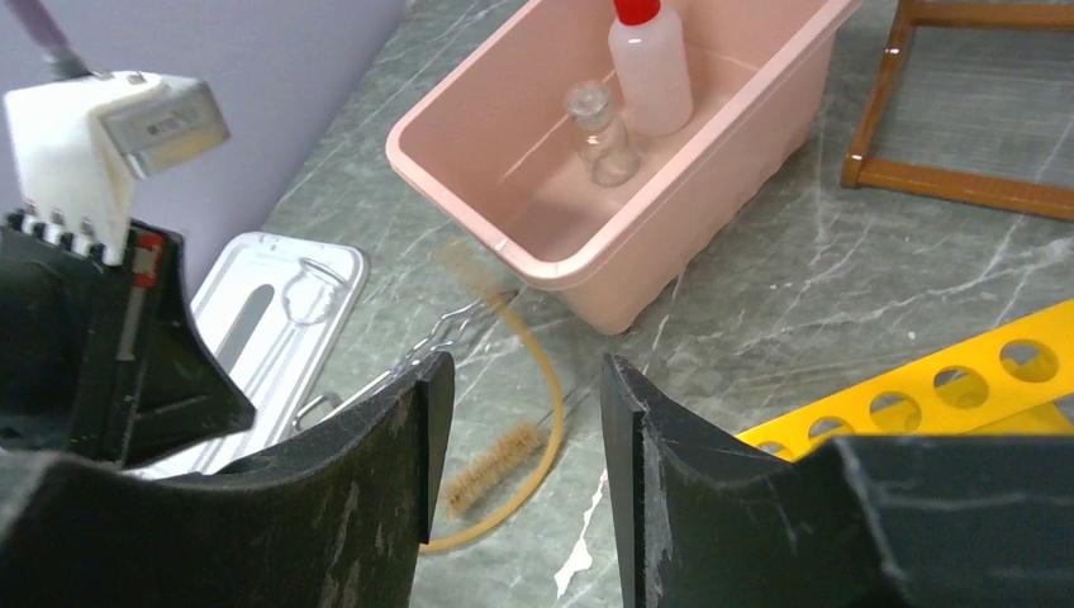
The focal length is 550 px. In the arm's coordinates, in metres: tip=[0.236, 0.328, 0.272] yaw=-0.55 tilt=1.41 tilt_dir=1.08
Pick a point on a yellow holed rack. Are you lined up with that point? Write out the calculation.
Yellow holed rack: at (937, 393)
Going straight down, the gripper lands at: (673, 518)
Error right in the picture ≈ 0.145 m
Error up in the picture ≈ 0.037 m
Picture right, in the arm's axes = (cos(yaw), sin(yaw)) = (cos(-0.55), sin(-0.55)) = (0.853, -0.523)
Picture up, in the arm's axes = (-sin(yaw), cos(yaw)) = (0.523, 0.853)
Move = error right × picture right + error up × picture up = 0.145 × (0.853, -0.523) + 0.037 × (0.523, 0.853) = (0.143, -0.044) m
Goal = tip + move = (0.236, 0.328) + (0.143, -0.044) = (0.379, 0.284) m
Distance to move = √(0.143² + (-0.044)²) = 0.150 m
Lined up (within 0.02 m)? 0.150 ≥ 0.02, so no
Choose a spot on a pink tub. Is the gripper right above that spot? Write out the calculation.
Pink tub: at (721, 203)
Going straight down, the gripper lands at: (673, 518)
Error right in the picture ≈ 0.066 m
Error up in the picture ≈ 0.206 m
Picture right, in the arm's axes = (cos(yaw), sin(yaw)) = (cos(-0.55), sin(-0.55)) = (0.853, -0.523)
Picture up, in the arm's axes = (-sin(yaw), cos(yaw)) = (0.523, 0.853)
Move = error right × picture right + error up × picture up = 0.066 × (0.853, -0.523) + 0.206 × (0.523, 0.853) = (0.164, 0.141) m
Goal = tip + move = (0.236, 0.328) + (0.164, 0.141) = (0.400, 0.469) m
Distance to move = √(0.164² + 0.141²) = 0.216 m
Lined up (within 0.02 m)? 0.216 ≥ 0.02, so no
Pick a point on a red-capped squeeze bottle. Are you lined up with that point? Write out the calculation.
Red-capped squeeze bottle: at (649, 70)
Going straight down, the gripper lands at: (673, 518)
Error right in the picture ≈ 0.030 m (measured parallel to the ground, though from here the point appears left of the landing spot)
Error up in the picture ≈ 0.327 m
Picture right, in the arm's axes = (cos(yaw), sin(yaw)) = (cos(-0.55), sin(-0.55)) = (0.853, -0.523)
Picture up, in the arm's axes = (-sin(yaw), cos(yaw)) = (0.523, 0.853)
Move = error right × picture right + error up × picture up = 0.030 × (0.853, -0.523) + 0.327 × (0.523, 0.853) = (0.197, 0.263) m
Goal = tip + move = (0.236, 0.328) + (0.197, 0.263) = (0.433, 0.591) m
Distance to move = √(0.197² + 0.263²) = 0.329 m
Lined up (within 0.02 m)? 0.329 ≥ 0.02, so no
